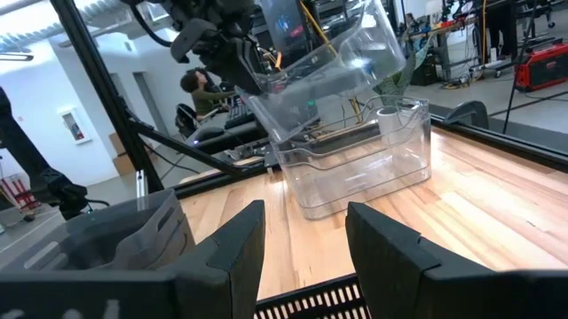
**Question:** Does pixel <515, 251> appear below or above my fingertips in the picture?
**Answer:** In the picture, pixel <515, 251> is below the fingertips.

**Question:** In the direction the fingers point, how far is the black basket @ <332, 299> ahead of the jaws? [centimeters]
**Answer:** 10.4 cm from the fingertips.

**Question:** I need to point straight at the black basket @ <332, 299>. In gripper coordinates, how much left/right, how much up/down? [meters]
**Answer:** You'd move 0.035 m right and 0.155 m down.

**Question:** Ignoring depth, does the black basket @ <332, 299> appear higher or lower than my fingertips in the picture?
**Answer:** In the picture, the black basket @ <332, 299> appears lower than the fingertips.

